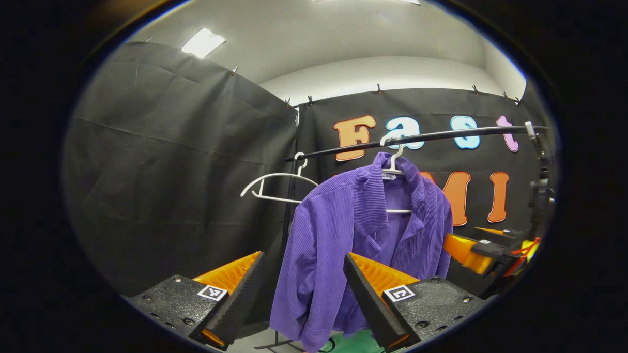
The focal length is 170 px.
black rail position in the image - 417,137
